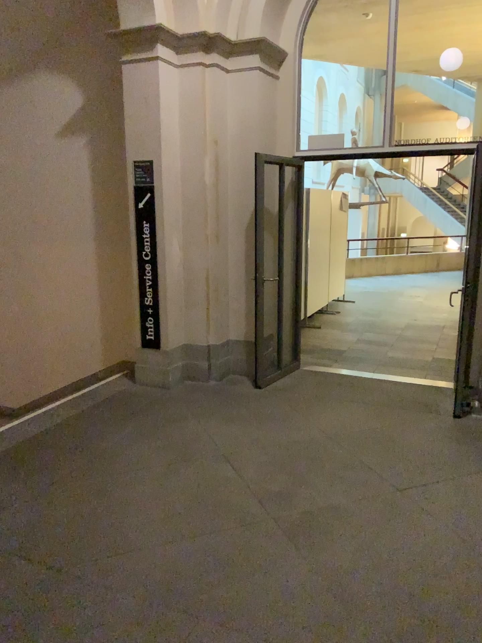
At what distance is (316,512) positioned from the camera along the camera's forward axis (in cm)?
299

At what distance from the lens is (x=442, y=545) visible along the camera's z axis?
269 centimetres

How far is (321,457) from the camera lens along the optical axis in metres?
3.64

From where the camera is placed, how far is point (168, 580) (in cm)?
244

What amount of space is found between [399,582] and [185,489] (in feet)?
4.37

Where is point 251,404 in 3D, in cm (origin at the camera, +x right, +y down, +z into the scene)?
(8, 73, 461)

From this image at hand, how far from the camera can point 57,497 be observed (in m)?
3.13

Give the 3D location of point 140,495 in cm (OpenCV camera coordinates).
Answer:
(-60, 104, 316)

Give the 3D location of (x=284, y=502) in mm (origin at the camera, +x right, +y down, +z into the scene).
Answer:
(241, 1055, 3090)

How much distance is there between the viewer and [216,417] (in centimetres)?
434

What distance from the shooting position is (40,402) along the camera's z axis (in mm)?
4676

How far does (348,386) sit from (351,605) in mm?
2808

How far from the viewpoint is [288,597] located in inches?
91.7

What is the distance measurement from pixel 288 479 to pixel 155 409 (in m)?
1.57

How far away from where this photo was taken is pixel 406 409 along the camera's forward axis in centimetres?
445

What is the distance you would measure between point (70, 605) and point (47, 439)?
1.80m

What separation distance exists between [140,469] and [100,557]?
2.93 feet
